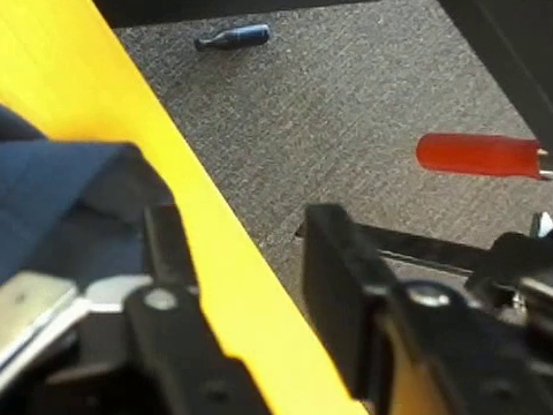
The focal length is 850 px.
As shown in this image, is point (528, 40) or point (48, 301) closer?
point (48, 301)

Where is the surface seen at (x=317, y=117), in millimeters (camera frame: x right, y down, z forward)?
(60, -141, 1348)

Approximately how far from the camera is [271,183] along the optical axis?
131.5 cm

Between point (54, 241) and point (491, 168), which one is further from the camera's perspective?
point (491, 168)

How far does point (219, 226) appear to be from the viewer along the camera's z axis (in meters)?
0.304

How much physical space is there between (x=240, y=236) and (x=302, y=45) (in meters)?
1.032

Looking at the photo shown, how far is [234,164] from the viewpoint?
1271 mm

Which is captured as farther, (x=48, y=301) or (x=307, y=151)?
(x=307, y=151)

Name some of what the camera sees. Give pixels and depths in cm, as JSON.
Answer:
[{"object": "red handle", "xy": [476, 153], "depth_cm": 52.3}]

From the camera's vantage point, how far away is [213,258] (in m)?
0.305

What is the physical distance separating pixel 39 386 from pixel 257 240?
1.203m

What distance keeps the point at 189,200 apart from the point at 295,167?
1.046 meters

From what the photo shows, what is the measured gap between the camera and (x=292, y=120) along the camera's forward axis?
1321 mm

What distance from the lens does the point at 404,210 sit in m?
1.474

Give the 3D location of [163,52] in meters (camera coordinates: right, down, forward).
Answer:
(-0.157, -0.217, 1.167)

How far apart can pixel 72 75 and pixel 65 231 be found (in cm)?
5.3

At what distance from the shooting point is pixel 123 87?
0.898ft

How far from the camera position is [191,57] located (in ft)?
3.927
